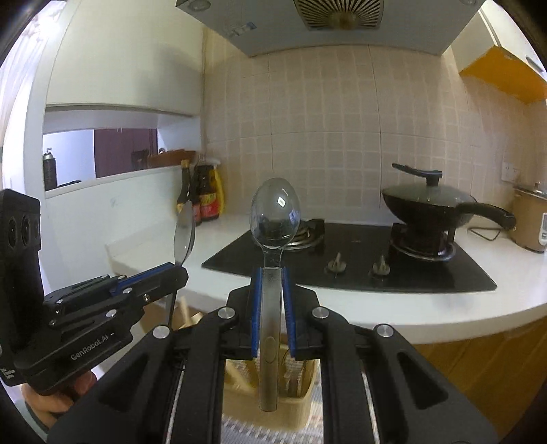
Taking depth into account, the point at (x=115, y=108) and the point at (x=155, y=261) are five hundred sixty-five millimetres apart.
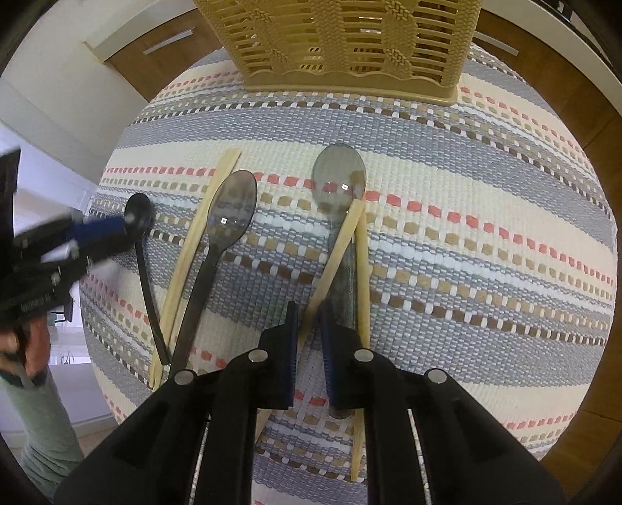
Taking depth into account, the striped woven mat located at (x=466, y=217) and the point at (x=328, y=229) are eighty-seven millimetres apart.
